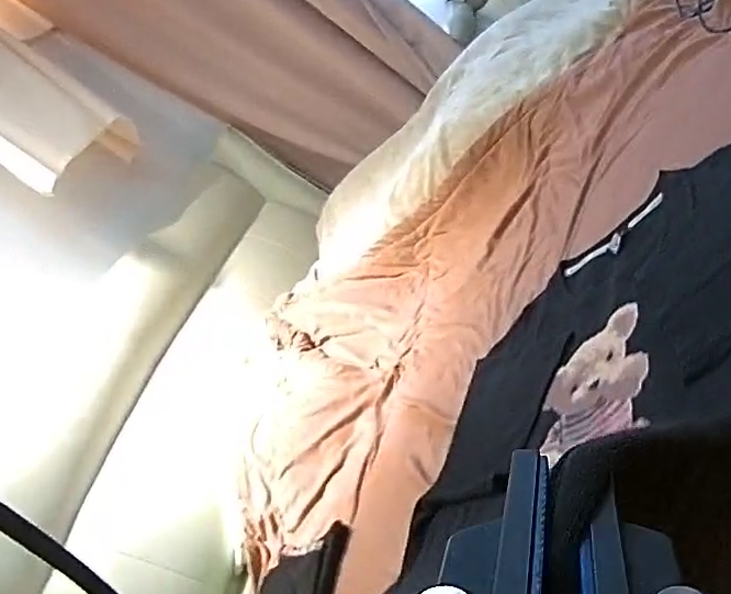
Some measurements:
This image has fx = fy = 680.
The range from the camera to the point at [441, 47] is 1.91 meters.
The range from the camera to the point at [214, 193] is 2.37 meters.
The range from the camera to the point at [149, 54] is 2.12 meters.
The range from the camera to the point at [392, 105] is 1.98 meters.
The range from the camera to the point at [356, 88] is 1.97 meters.
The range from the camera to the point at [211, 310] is 2.17 meters.
